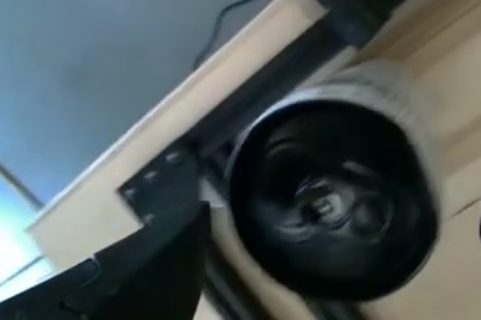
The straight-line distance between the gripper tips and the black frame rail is 7.1 inches.
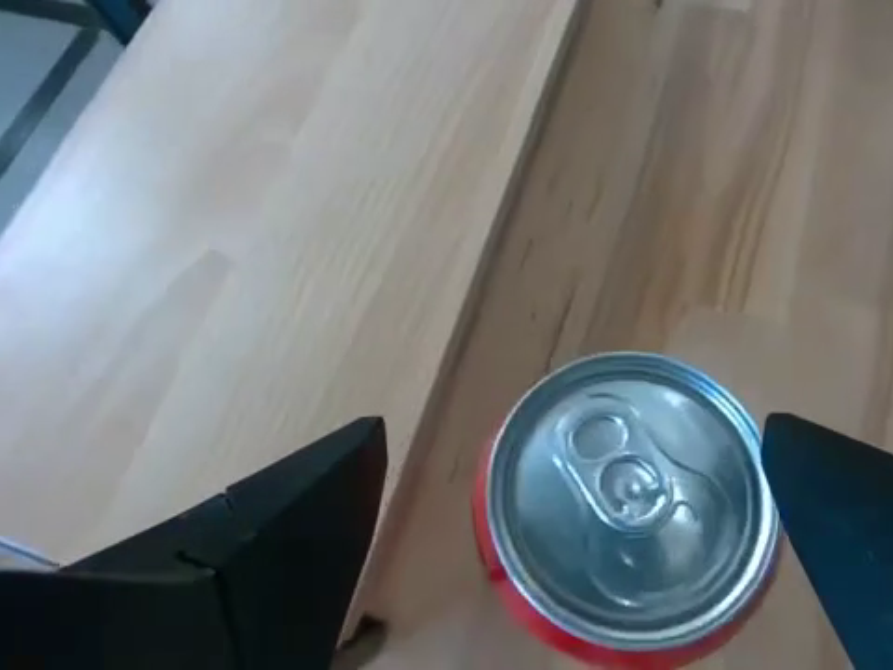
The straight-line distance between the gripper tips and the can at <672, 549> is 1.0 inches.
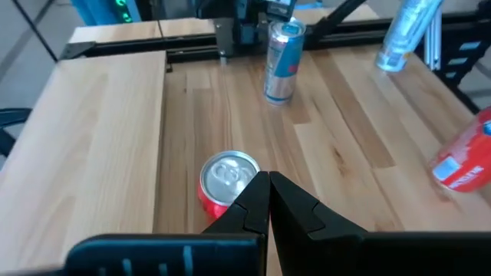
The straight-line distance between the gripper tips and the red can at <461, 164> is 12.8 inches.
